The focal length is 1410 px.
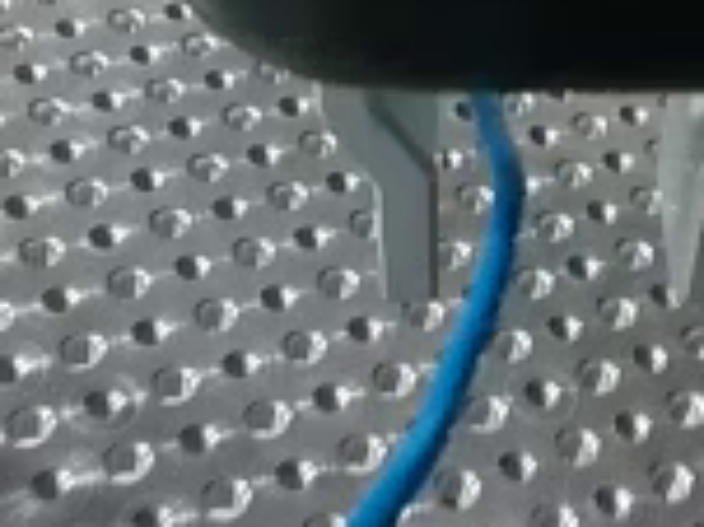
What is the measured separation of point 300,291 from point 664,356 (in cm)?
8.2

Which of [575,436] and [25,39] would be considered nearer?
[575,436]

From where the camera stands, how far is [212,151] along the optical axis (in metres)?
0.336

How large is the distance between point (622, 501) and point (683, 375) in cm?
3.7

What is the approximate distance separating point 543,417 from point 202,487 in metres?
0.072

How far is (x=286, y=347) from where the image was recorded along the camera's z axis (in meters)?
0.301

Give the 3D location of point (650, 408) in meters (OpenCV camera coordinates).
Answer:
(0.064, 0.031, 0.301)

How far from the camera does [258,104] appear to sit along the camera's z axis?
34.8 centimetres

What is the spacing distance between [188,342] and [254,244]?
33 millimetres

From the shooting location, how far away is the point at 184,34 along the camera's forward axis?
36.3 cm

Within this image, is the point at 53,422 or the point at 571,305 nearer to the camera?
the point at 53,422

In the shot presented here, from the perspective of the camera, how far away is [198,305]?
304mm

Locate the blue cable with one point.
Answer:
(445, 394)

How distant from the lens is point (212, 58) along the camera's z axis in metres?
0.358

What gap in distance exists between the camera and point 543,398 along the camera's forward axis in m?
0.302

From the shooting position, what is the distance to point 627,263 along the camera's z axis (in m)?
0.335

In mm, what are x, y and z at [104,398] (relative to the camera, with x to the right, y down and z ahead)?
(-48, 26, 285)

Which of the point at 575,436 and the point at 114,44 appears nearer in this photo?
the point at 575,436
